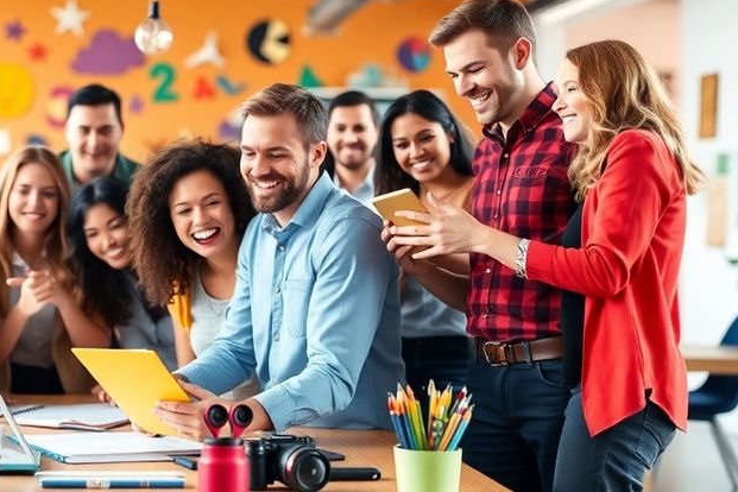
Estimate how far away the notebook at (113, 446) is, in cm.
255.7
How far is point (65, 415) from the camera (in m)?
3.031
